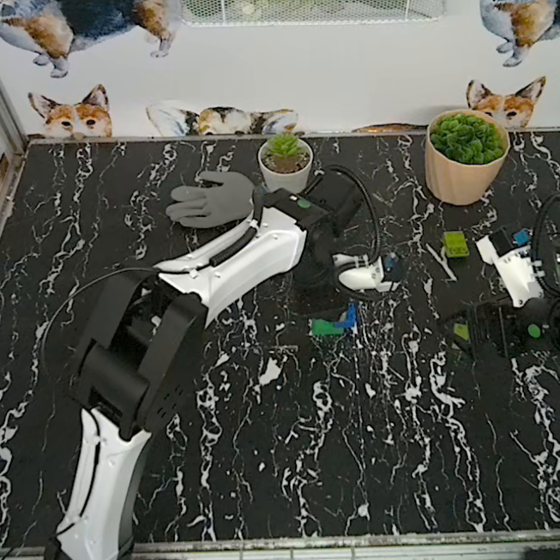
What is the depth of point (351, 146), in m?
1.24
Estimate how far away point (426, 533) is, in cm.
80.5
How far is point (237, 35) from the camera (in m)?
1.12
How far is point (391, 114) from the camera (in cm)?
128.9
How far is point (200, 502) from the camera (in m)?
0.82
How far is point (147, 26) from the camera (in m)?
1.11
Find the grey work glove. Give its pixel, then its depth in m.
(222, 196), 1.123 m
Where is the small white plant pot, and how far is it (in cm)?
(285, 161), 109.5 cm
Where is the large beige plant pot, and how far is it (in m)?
(466, 149), 1.067 m
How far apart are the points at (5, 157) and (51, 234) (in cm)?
24.6
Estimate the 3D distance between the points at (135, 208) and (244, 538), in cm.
57.1
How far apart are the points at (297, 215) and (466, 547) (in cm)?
47.9
